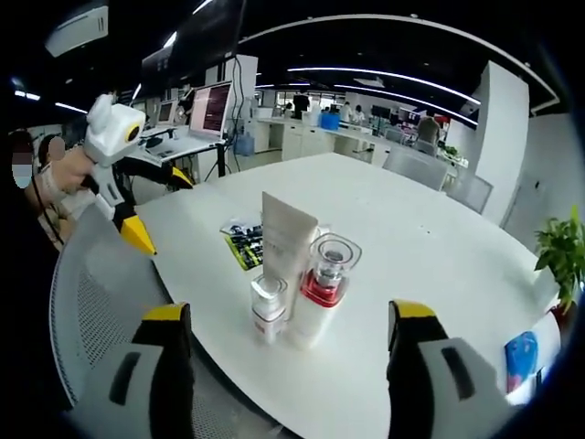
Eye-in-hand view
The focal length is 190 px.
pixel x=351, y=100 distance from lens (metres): 4.605
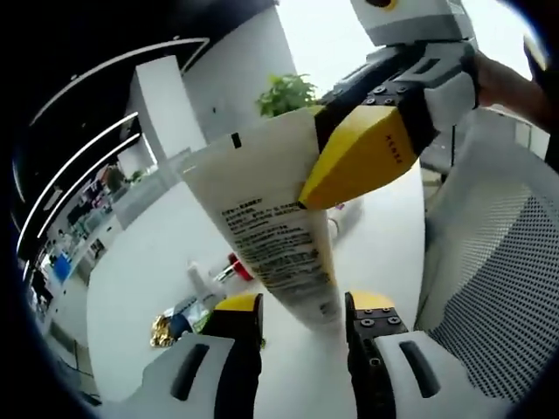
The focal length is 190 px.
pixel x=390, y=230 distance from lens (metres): 0.244
